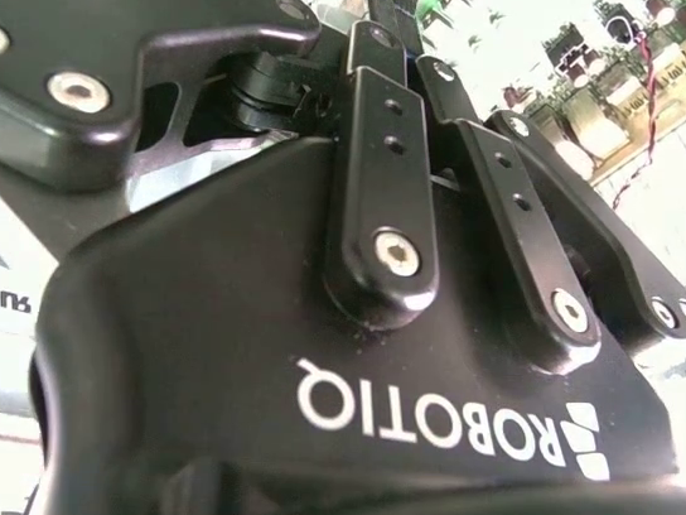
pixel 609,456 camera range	8 cm
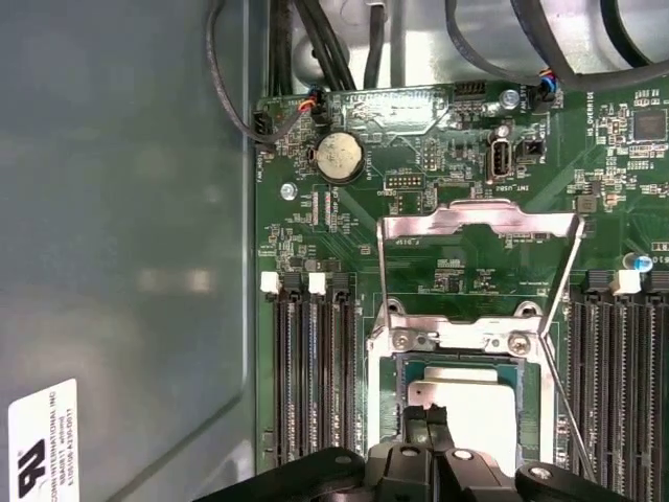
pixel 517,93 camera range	17 cm
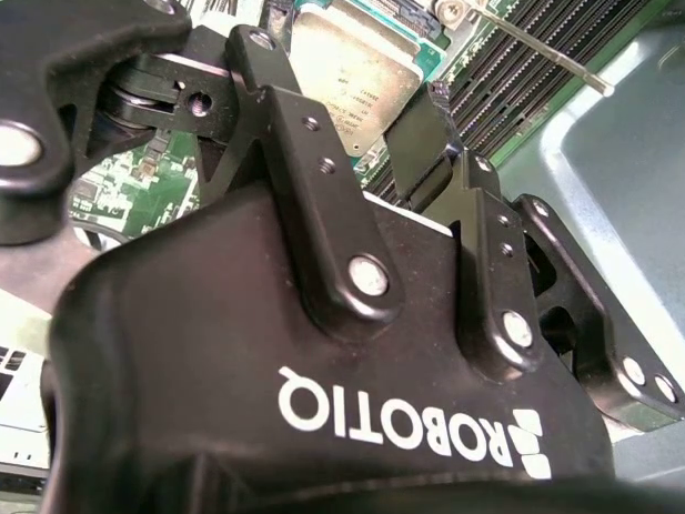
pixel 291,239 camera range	8 cm
